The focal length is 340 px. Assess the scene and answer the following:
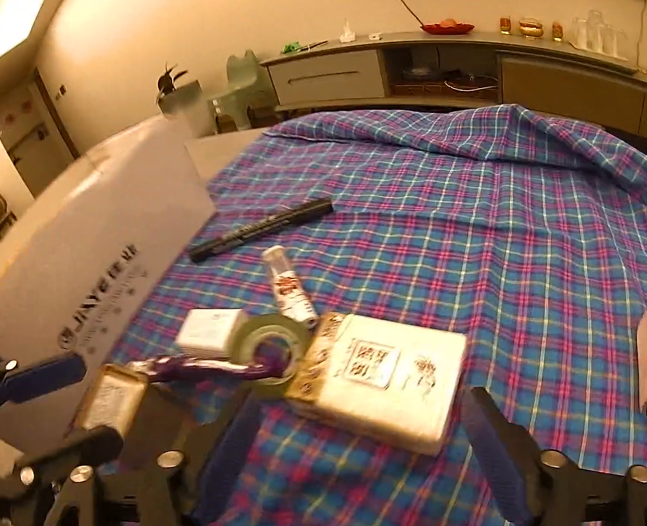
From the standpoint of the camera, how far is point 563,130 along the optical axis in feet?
0.736

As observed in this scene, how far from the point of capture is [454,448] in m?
0.124

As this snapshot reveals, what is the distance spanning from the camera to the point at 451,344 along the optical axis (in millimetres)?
138

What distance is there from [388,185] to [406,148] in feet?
0.232

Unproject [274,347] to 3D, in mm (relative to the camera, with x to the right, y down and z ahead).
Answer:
(-27, 45, 174)

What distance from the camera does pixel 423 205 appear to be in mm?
257

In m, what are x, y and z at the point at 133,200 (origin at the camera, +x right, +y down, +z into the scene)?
(-0.162, -0.056, 0.249)

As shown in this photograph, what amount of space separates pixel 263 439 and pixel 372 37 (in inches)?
60.58

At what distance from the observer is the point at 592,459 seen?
3.75 inches

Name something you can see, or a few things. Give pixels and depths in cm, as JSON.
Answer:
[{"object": "tin", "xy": [112, 401], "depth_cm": 13.9}, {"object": "white printed box", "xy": [389, 380], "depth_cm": 13.4}]

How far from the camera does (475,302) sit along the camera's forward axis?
178 millimetres

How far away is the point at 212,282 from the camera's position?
0.854 feet

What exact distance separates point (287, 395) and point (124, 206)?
0.209 meters

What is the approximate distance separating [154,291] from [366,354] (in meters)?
0.222

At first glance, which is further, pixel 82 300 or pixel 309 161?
pixel 309 161

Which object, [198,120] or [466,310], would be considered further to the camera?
[198,120]

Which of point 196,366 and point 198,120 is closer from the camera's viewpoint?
point 196,366

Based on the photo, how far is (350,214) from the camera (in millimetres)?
267
